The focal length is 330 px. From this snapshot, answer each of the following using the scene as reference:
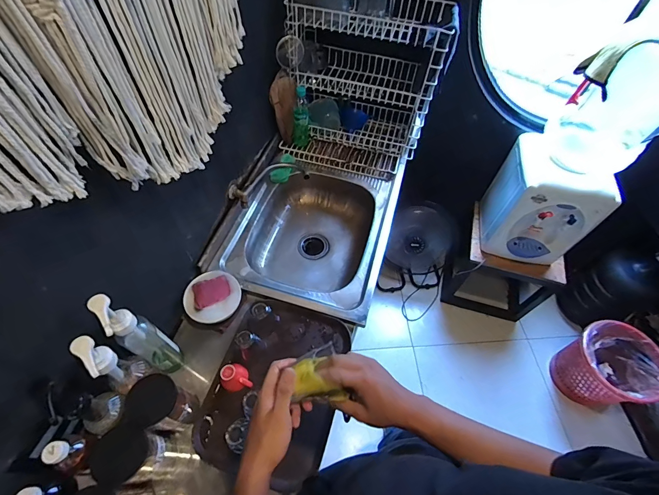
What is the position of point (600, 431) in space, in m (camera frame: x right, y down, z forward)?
(1.171, 0.791, 1.436)

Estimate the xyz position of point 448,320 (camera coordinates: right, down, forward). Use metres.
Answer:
(0.618, 0.380, 1.727)

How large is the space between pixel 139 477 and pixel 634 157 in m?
1.54

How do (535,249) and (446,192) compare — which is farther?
(446,192)

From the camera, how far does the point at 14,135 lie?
360 mm

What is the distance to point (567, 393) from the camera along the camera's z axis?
148.7cm

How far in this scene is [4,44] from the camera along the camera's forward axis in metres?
0.33

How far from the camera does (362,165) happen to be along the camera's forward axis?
3.924ft

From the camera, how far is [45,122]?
1.276ft

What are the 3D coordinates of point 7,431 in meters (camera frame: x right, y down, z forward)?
(-0.486, 0.278, 0.503)

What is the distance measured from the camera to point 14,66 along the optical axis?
0.35 m

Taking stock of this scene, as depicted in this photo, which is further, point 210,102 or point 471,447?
point 210,102

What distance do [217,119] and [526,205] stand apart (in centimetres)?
105.2

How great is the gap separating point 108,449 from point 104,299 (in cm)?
29.2

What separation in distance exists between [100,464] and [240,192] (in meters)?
0.70

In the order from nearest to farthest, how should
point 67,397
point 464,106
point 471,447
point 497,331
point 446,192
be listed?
point 471,447 → point 67,397 → point 464,106 → point 446,192 → point 497,331

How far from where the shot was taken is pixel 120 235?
62.1 cm

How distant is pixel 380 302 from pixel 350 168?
810 millimetres

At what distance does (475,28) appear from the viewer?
1.07 meters

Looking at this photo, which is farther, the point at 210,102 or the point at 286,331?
the point at 286,331

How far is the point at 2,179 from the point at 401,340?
1.57 metres

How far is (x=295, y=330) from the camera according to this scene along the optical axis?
35.47 inches

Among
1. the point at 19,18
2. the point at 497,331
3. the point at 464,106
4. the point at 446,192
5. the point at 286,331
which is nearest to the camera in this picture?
the point at 19,18
